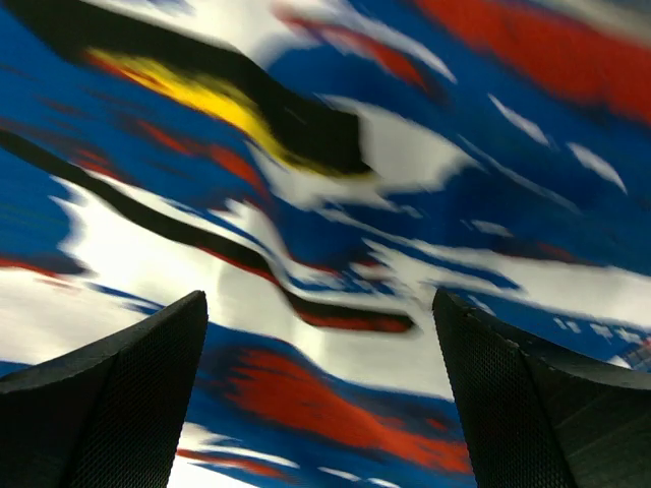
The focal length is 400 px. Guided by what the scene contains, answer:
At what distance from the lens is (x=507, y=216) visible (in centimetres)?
14.3

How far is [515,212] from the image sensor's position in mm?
142

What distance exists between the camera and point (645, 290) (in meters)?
0.148

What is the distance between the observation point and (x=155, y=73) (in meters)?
0.135

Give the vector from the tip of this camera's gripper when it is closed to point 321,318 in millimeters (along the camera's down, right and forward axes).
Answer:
(9, 1, 13)

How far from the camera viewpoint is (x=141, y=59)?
5.25 inches

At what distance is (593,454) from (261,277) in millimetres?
118

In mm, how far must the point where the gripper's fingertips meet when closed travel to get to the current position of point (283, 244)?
25

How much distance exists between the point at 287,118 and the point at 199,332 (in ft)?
0.265

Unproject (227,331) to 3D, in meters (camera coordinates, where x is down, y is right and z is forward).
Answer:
(0.036, -0.040, 0.166)

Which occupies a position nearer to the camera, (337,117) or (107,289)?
(337,117)

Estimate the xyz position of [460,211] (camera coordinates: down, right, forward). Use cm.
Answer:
(-1.2, 4.9, 14.4)

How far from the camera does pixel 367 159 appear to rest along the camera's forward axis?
5.49 inches

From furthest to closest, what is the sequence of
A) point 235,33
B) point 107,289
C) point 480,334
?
point 107,289, point 235,33, point 480,334

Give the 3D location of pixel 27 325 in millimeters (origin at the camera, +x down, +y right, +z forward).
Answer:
(35, -128, 171)

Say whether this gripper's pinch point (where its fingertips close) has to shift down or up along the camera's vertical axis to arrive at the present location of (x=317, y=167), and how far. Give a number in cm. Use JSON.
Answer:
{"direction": "up", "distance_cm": 4.8}

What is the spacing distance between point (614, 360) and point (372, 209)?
4.60 inches

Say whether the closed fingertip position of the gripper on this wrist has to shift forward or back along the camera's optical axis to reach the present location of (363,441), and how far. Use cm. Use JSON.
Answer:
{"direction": "forward", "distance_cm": 3.2}

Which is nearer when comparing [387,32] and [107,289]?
[387,32]

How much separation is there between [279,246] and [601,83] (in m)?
0.121

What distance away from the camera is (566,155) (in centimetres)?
13.5

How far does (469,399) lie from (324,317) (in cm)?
6.4

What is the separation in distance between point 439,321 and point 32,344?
17.4 cm

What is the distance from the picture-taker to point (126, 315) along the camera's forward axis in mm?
167

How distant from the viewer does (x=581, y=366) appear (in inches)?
3.08

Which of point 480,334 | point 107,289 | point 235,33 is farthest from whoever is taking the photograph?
point 107,289
